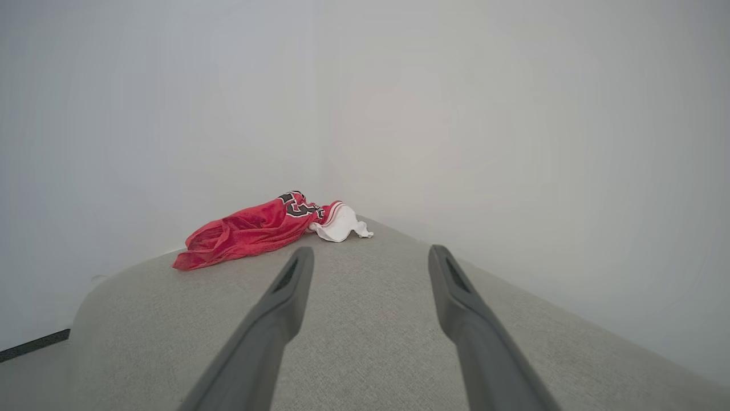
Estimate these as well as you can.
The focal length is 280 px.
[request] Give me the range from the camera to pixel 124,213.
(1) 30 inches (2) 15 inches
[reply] 1
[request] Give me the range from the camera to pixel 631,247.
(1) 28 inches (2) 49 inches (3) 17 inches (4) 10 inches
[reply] 3
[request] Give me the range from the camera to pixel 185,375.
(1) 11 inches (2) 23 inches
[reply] 1
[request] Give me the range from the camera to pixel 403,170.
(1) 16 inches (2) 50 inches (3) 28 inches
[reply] 3
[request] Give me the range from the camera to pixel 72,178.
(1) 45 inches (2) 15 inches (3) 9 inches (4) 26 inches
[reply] 4
